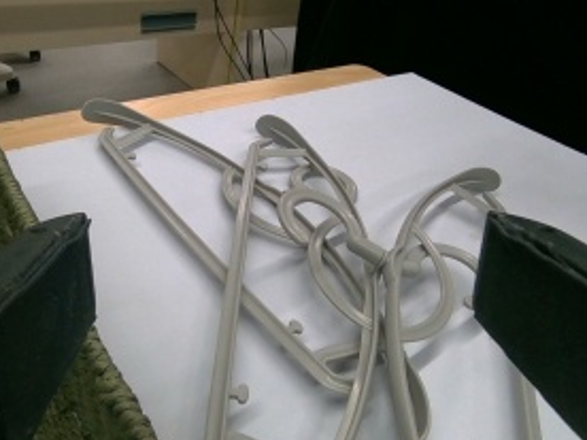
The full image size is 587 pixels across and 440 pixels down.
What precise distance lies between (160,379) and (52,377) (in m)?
0.198

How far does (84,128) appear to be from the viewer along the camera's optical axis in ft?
1.464

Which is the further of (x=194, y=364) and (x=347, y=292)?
(x=347, y=292)

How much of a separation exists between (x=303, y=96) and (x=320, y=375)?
417mm

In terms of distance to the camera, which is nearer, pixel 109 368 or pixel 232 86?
pixel 109 368

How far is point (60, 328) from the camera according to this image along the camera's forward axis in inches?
3.01

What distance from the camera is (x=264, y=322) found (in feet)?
0.960

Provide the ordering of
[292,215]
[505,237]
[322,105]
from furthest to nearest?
[322,105], [292,215], [505,237]

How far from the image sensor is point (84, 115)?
0.447m

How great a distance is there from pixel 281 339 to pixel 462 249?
201 millimetres

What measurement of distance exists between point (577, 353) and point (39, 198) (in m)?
0.374

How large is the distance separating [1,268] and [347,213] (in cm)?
32.8

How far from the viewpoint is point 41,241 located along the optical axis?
0.076 meters

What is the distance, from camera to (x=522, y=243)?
0.288ft

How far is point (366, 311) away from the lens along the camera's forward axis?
1.026 feet

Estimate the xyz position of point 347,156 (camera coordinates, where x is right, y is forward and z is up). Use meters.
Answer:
(0.056, 0.500, 0.068)

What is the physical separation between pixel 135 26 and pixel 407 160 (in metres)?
1.287

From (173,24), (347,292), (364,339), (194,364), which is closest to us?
(194,364)

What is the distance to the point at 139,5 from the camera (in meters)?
1.431

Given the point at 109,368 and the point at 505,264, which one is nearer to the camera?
the point at 505,264

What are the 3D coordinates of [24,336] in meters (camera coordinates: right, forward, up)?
(-0.040, 0.065, -0.018)

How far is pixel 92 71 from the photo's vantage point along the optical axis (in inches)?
75.64

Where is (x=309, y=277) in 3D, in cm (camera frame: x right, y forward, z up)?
(1.1, 34.6, -4.2)
